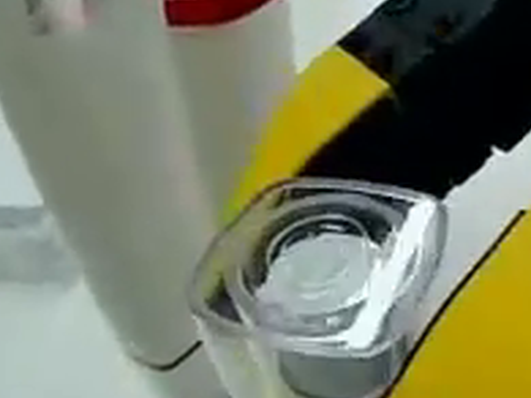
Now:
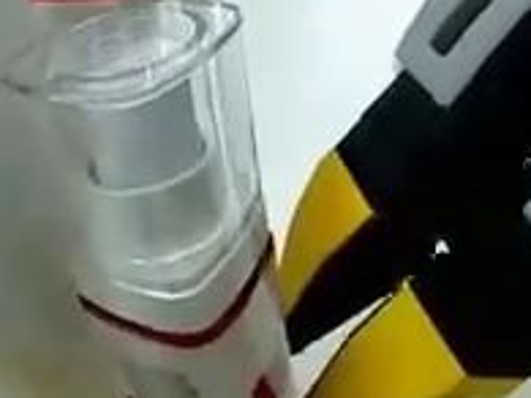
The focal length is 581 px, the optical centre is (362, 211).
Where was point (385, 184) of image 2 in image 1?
moved
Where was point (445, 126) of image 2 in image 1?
moved
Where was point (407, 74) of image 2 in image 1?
moved
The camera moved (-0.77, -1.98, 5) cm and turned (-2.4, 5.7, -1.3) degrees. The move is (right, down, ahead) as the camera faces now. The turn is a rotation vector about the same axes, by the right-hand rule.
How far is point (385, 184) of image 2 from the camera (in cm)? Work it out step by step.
Same point in image 1: it moved, so can't triangulate
Depth ≈ 11.2 cm
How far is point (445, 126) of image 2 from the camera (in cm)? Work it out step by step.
Same point in image 1: it moved, so can't triangulate
Depth ≈ 10.7 cm
